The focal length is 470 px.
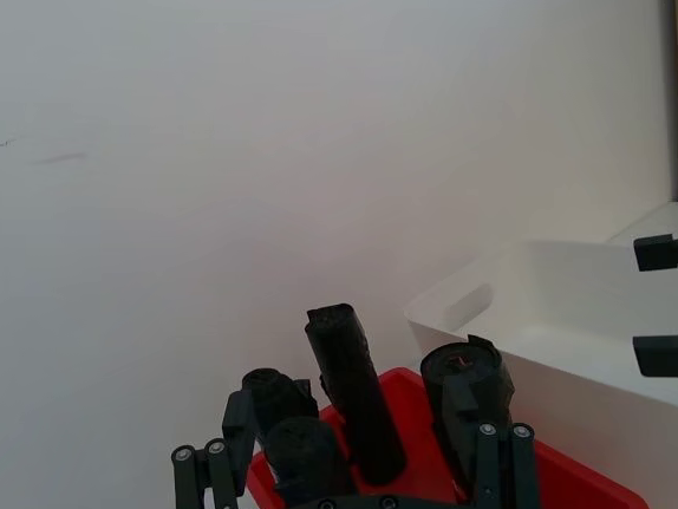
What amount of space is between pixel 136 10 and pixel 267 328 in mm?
316

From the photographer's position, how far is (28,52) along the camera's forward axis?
353 mm

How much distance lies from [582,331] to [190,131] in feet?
1.52

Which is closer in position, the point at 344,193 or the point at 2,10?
the point at 2,10

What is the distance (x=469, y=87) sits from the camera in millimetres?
573

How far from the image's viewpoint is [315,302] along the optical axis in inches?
19.92

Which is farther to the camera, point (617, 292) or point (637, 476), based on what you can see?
point (617, 292)

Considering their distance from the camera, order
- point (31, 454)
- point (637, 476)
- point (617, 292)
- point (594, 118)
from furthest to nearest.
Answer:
point (594, 118) → point (617, 292) → point (31, 454) → point (637, 476)

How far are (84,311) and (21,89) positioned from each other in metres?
0.19

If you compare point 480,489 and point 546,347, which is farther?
point 546,347

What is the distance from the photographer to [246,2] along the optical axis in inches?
16.81

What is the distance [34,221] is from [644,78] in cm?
87.3

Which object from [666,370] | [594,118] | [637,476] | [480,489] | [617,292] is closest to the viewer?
[480,489]

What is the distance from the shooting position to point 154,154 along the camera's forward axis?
40.7cm

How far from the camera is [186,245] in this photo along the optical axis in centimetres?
43.1

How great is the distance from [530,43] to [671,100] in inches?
14.34

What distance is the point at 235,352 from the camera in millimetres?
468

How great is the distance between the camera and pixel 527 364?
0.34m

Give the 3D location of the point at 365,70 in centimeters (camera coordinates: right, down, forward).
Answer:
(2.8, -19.9, 49.9)

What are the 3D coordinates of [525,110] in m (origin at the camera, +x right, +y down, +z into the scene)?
(0.251, -0.195, 0.627)

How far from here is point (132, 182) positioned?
402mm

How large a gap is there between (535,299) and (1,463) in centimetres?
55.3

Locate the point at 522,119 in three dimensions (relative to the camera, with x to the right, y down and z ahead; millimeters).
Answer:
(248, -182, 628)
